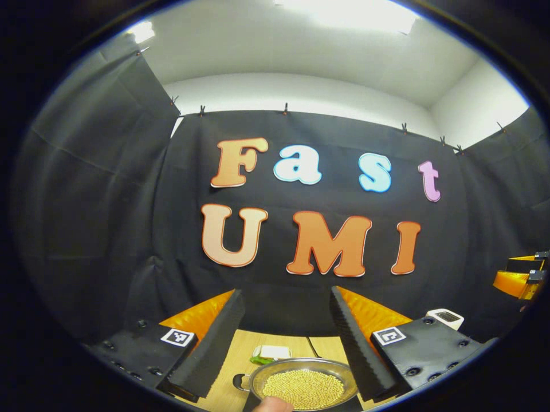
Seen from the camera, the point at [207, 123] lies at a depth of 75cm.
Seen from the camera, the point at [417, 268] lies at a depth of 56cm.
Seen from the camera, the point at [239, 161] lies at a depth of 67cm.
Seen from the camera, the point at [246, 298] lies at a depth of 61cm.
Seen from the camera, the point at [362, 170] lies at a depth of 62cm.
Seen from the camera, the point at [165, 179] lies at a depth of 69cm.
